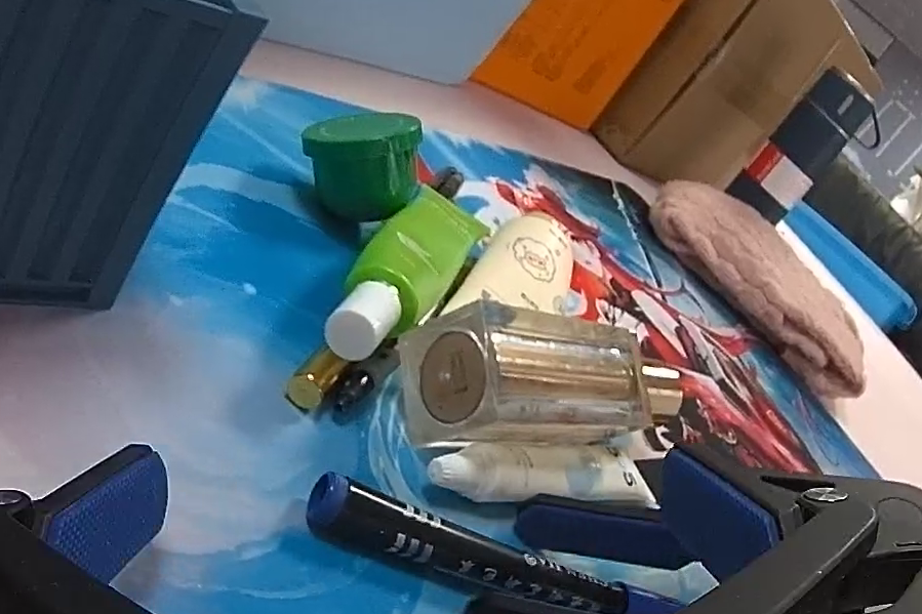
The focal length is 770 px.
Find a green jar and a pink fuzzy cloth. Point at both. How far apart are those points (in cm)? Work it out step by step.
Green jar: pixel (362, 163), depth ~ 28.4 cm
Pink fuzzy cloth: pixel (765, 285), depth ~ 55.4 cm
Gap across the image ~ 29.6 cm
Depth gap = 55.4 - 28.4 = 27.0 cm
Straight-line distance = sqrt(gap across the image**2 + depth gap**2) = sqrt(29.6**2 + 27.0**2) = 40.1 cm
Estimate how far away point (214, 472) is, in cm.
17.9
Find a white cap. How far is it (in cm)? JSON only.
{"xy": [364, 321], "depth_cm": 21.1}
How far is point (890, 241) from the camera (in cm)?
149.6
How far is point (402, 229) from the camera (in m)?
0.275
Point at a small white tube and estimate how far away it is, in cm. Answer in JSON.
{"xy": [539, 468], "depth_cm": 23.6}
